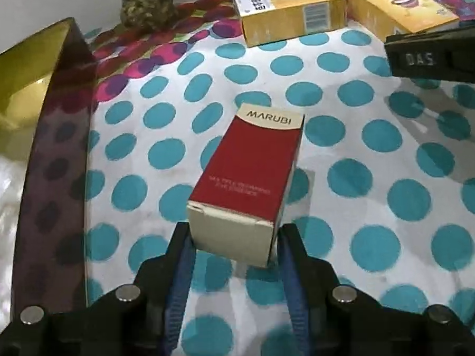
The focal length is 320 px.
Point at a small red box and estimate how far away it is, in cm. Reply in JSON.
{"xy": [236, 203], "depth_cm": 9.6}
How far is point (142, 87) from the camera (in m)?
0.246
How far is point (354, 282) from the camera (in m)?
0.127
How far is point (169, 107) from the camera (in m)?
0.224
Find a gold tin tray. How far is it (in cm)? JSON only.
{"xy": [25, 105], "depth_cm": 26.7}
